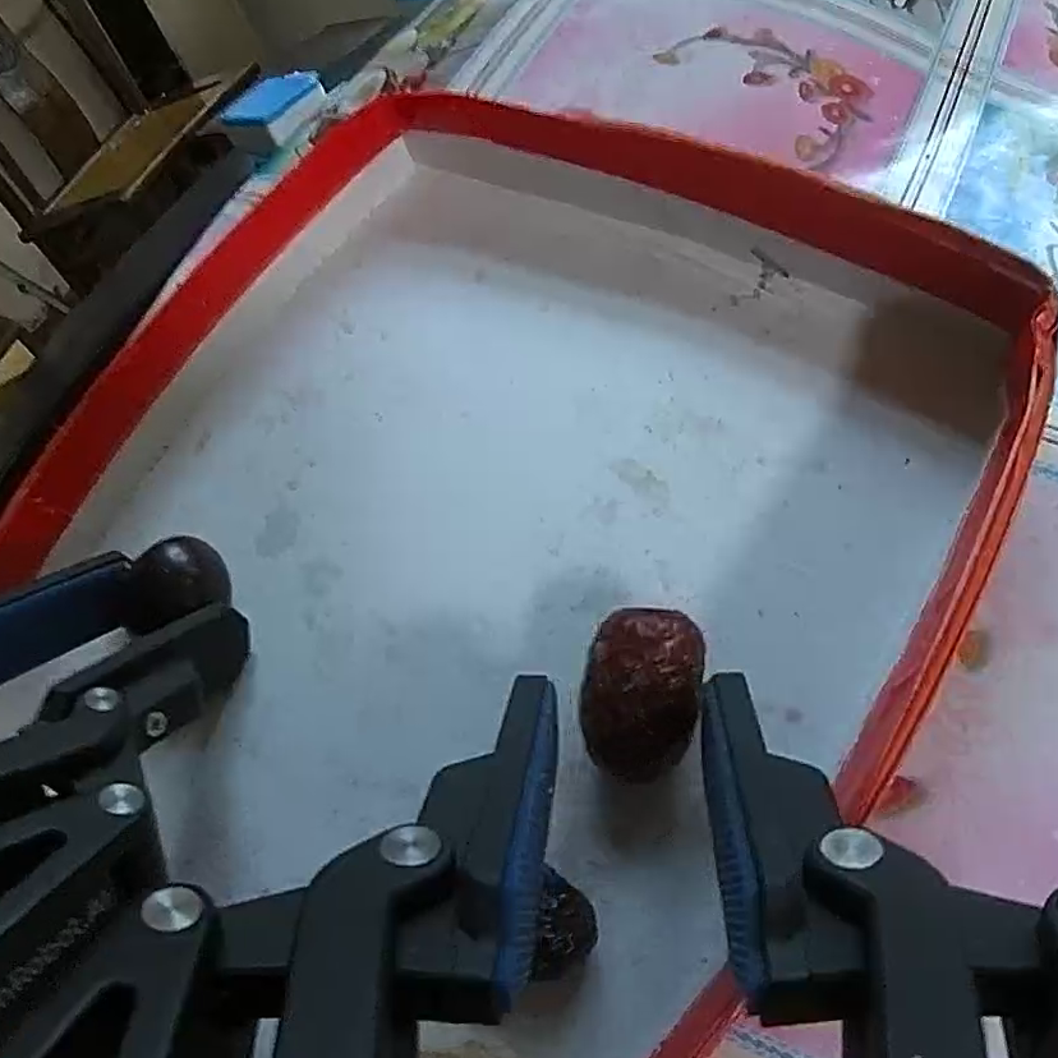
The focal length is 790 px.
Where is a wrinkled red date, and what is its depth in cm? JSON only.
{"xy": [643, 674], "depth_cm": 12.2}
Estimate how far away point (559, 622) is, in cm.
15.2
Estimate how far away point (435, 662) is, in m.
0.15
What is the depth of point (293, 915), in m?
0.07
